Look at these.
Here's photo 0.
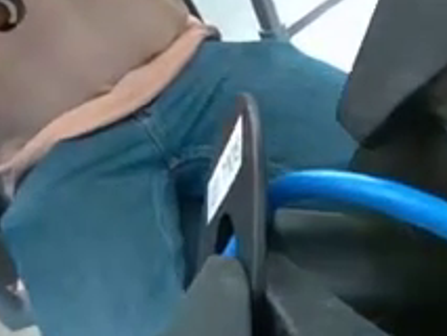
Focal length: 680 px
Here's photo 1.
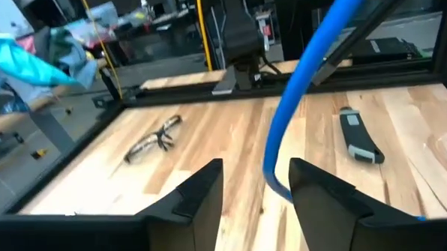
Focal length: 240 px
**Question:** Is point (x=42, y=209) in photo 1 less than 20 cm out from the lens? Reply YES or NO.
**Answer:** NO

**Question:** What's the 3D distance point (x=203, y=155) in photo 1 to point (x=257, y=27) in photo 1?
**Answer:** about 26.3 cm

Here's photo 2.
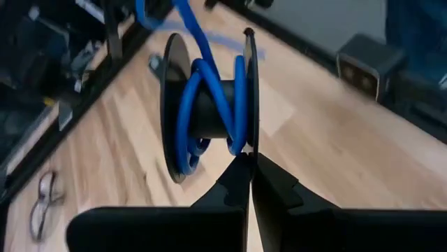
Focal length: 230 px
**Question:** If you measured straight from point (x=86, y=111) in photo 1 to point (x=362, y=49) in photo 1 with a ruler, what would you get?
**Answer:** about 291.8 cm

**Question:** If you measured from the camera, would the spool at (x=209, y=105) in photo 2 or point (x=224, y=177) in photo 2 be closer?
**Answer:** point (x=224, y=177) in photo 2

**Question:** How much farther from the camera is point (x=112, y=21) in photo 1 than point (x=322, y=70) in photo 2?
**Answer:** 208.1 cm

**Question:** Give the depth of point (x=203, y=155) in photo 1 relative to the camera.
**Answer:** about 43.2 cm

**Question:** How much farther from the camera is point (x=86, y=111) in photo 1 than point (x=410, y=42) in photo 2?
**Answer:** 221.1 cm

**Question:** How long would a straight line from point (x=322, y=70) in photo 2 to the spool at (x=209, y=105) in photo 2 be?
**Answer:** about 20.2 cm

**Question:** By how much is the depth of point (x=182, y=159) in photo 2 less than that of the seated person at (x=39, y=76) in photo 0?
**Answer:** 76.4 cm

